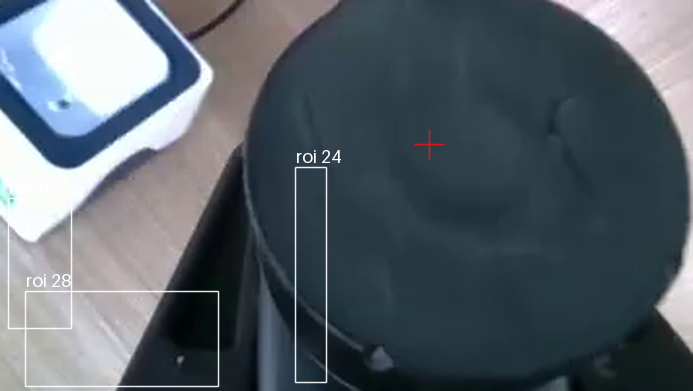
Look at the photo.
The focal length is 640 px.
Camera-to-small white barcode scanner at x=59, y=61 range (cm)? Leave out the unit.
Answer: 27.9
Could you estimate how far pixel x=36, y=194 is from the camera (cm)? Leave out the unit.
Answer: 26.5
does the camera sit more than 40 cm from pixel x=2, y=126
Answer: no
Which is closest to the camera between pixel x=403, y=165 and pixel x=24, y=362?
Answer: pixel x=403, y=165
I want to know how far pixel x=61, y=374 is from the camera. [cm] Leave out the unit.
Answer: 28.5
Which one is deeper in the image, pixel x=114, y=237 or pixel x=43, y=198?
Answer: pixel x=114, y=237
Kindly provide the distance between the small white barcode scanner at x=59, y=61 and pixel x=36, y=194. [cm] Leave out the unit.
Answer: 6.2
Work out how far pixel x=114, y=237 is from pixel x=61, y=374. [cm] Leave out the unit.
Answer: 7.1
